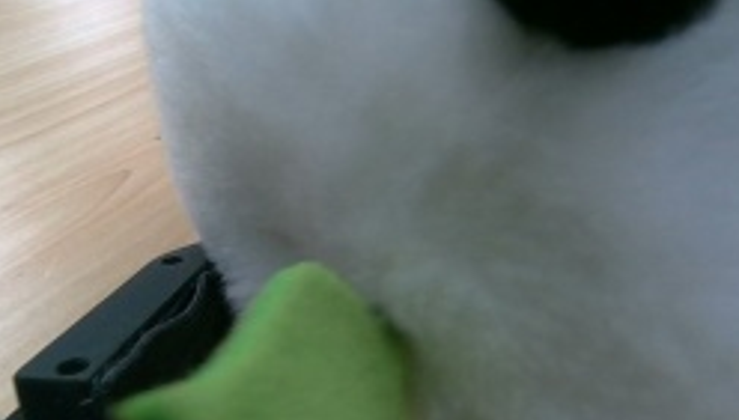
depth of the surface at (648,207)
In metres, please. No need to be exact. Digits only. 0.05
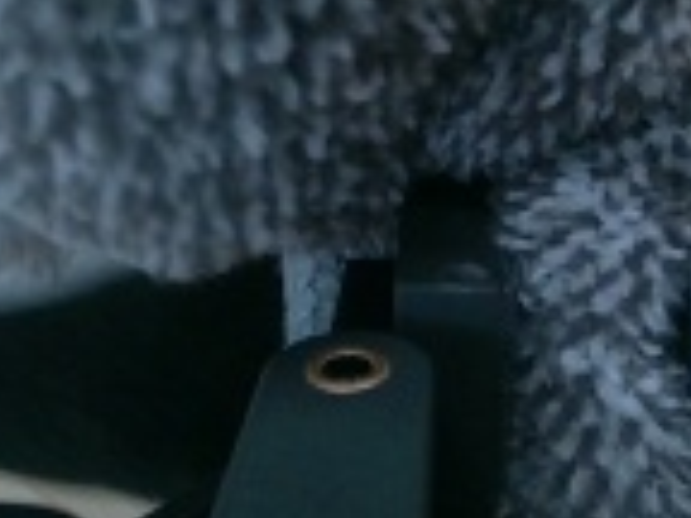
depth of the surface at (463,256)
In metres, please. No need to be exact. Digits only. 0.08
